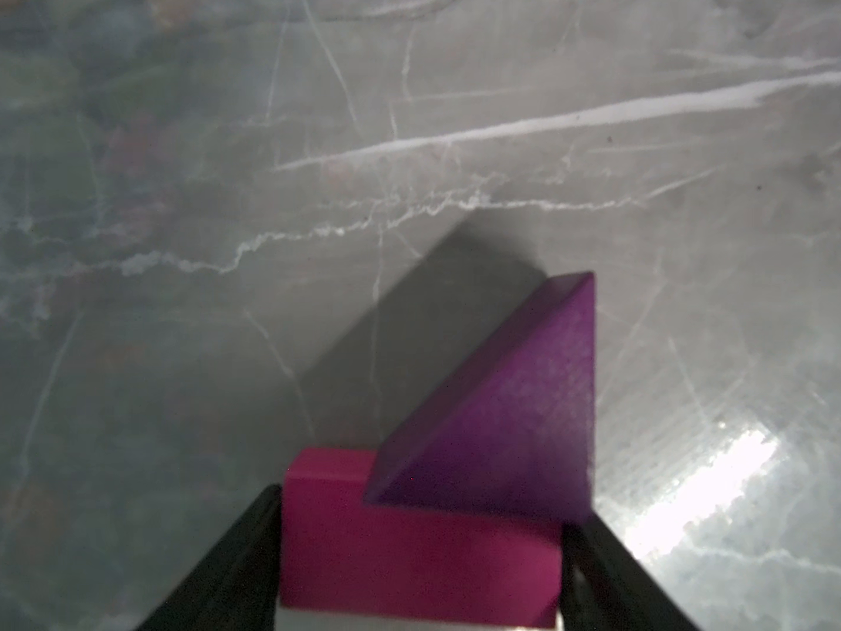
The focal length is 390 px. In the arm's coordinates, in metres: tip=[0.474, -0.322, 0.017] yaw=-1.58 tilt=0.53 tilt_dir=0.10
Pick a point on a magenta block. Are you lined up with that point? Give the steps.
Magenta block: pixel (416, 554)
Spot straight below the gripper: (430, 503)
Error right in the picture ~ -0.002 m
Error up in the picture ~ -0.002 m
Picture right, in the arm's axes = (cos(yaw), sin(yaw)) = (cos(-1.58), sin(-1.58)) = (-0.009, -1.000)
Picture up, in the arm's axes = (-sin(yaw), cos(yaw)) = (1.000, -0.009)
Move = error right * picture right + error up * picture up = -0.002 * (-0.009, -1.000) + (-0.002) * (1.000, -0.009) = (-0.002, 0.002) m
New position = tip + move = (0.474, -0.322) + (-0.002, 0.002) = (0.472, -0.320) m
Length of the move = sqrt((-0.002)**2 + 0.002**2) = 0.003 m
Lined up (within 0.02 m)? 0.003 < 0.02, so yes
